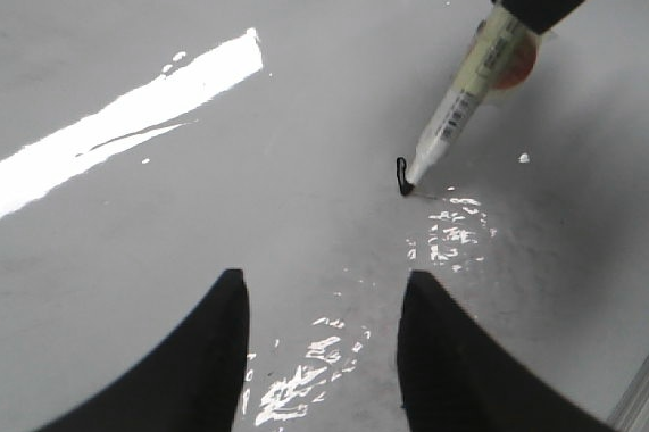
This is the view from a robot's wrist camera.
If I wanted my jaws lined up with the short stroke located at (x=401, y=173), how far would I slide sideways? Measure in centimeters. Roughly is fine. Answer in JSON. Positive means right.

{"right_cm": 4}

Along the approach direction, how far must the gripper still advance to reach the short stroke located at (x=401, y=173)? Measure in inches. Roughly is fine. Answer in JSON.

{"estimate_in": 6}

